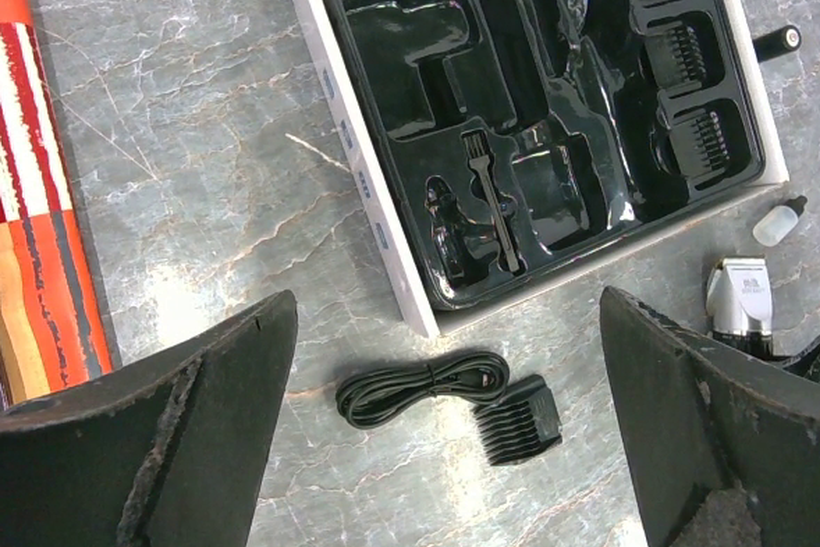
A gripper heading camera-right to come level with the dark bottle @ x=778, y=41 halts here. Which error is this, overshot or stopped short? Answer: stopped short
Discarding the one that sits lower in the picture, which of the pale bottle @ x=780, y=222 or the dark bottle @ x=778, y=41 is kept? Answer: the dark bottle
